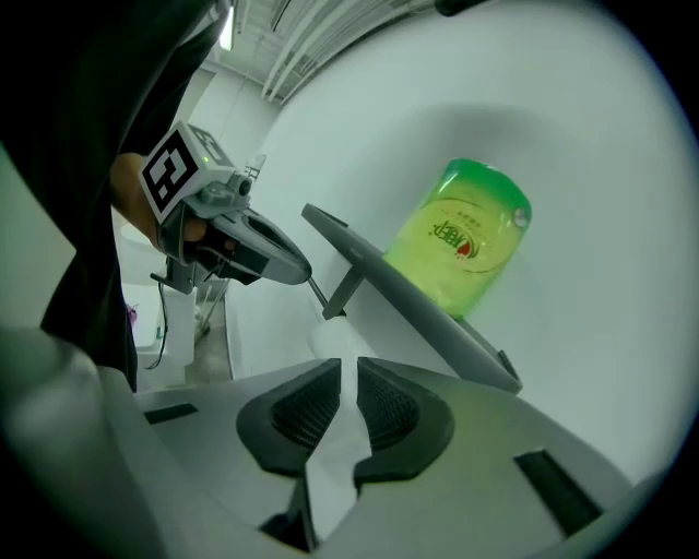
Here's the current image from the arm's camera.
**Distance, point (416, 344) to the point at (328, 333)? Round it.**
Measured point to point, point (416, 344) and the point at (328, 333) are 11 centimetres apart.

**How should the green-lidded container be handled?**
Grip it gently around its sides and keep it steady so it doesn't fall off the shelf.

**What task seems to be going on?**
Someone seems to be using hand-held grippers to handle a white item by a wall shelf.

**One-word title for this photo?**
Grippers

**Can you tell how far the point at (328, 333) is from the camera? Round it.**
The camera is separated from the point at (328, 333) by 15 centimetres.

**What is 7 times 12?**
It's 84

